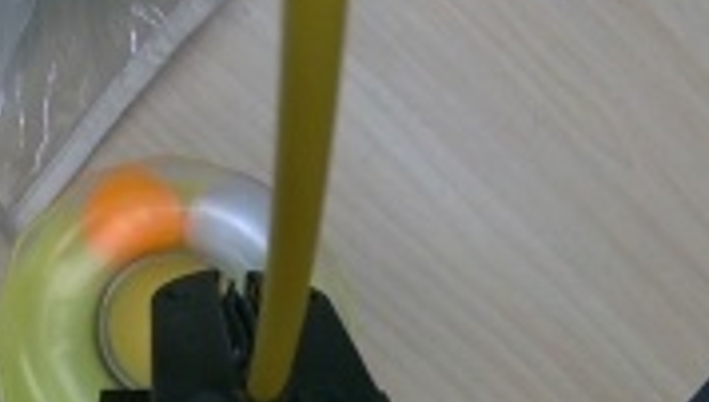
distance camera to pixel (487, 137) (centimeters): 37
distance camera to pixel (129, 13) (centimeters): 33
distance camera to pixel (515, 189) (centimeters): 37
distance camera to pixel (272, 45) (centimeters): 35
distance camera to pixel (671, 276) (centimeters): 39
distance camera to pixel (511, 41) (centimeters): 38
